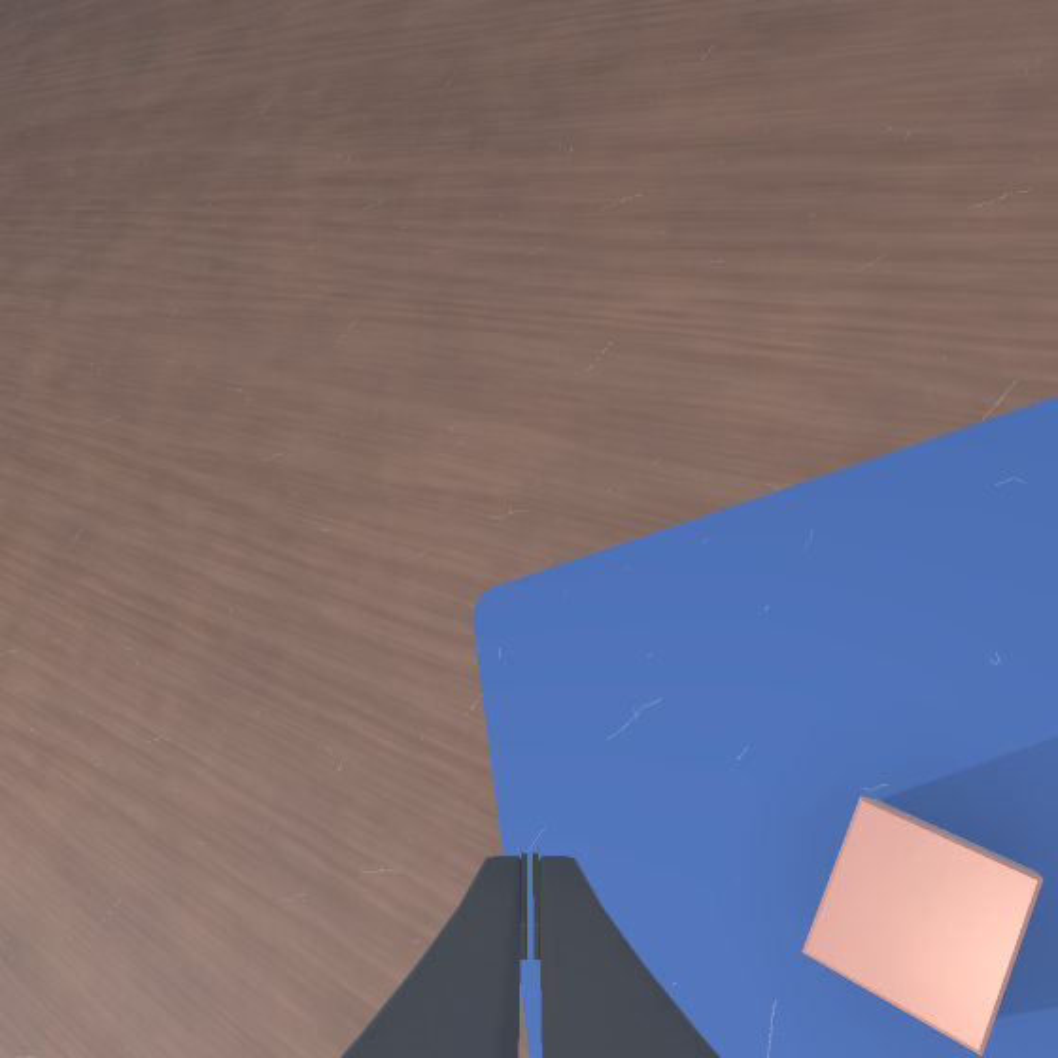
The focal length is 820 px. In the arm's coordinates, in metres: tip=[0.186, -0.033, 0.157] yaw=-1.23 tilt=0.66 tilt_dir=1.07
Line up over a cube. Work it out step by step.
Cube: pixel (924, 921)
Spot straight below the gripper: (824, 841)
Offset right in the image ~ 0.032 m
Offset up in the image ~ -0.020 m
Image right, in the arm's axes = (cos(yaw), sin(yaw)) = (cos(-1.23), sin(-1.23)) = (0.334, -0.942)
Image up, in the arm's axes = (-sin(yaw), cos(yaw)) = (0.942, 0.334)
Move = offset right * image right + offset up * image up = 0.032 * (0.334, -0.942) + (-0.020) * (0.942, 0.334) = (-0.008, -0.037) m
New position = tip + move = (0.186, -0.033) + (-0.008, -0.037) = (0.178, -0.070) m
Distance to move = sqrt((-0.008)**2 + (-0.037)**2) = 0.038 m
Lined up before the move (within 0.02 m)? 0.038 >= 0.02, so no
